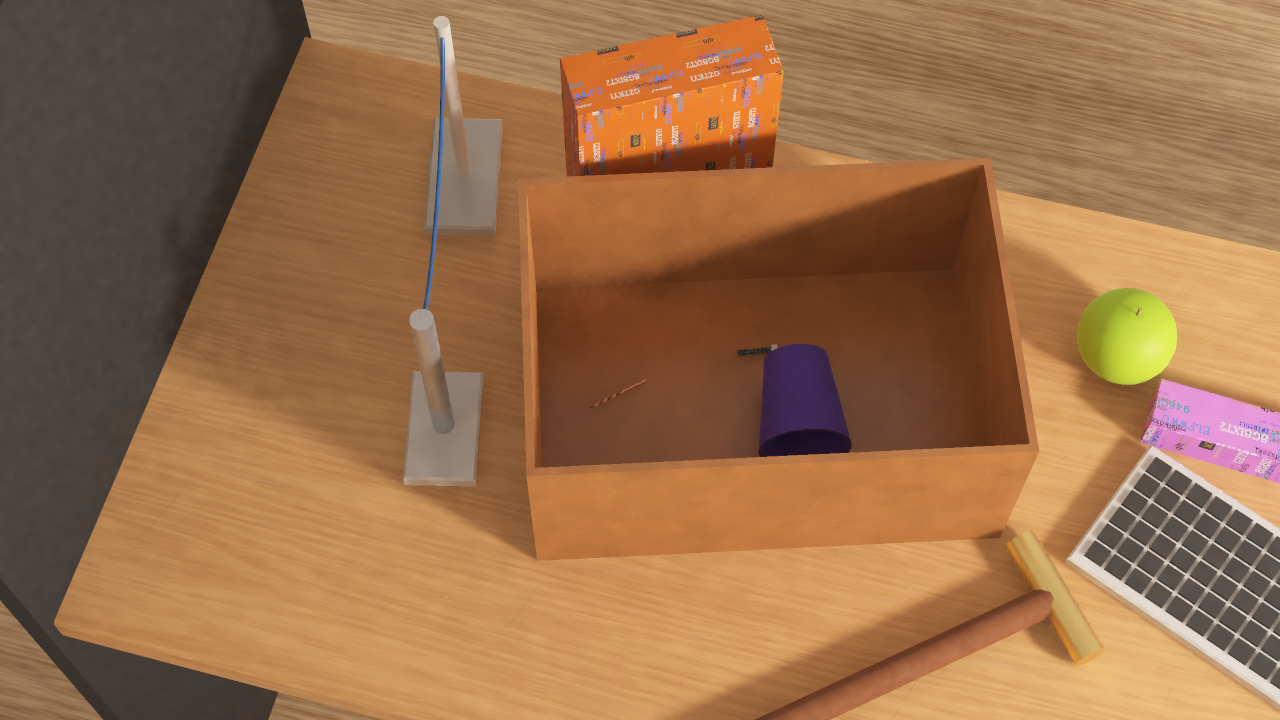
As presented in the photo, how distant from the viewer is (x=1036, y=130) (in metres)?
2.593

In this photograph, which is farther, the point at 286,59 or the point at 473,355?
the point at 286,59

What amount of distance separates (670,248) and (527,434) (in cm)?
27.4

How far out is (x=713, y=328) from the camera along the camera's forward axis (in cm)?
163.0

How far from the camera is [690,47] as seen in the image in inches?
58.79

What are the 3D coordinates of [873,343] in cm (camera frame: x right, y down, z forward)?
(20.2, -1.4, 162.4)

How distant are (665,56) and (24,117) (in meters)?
0.496

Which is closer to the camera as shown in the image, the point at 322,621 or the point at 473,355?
the point at 322,621

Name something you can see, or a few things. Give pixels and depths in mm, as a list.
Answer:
- hammer (964, 639): 1477 mm
- box (674, 102): 1481 mm

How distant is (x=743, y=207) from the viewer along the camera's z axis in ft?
5.078

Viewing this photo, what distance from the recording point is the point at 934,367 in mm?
1613

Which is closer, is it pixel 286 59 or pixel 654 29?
pixel 286 59

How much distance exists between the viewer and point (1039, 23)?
267.8 cm

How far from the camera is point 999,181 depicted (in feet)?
8.381

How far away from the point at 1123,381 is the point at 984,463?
23.0 centimetres

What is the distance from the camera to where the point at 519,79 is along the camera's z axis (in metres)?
2.631

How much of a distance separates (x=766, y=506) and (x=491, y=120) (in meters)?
0.481

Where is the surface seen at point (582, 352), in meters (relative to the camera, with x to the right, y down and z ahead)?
(-0.050, -0.006, 1.619)
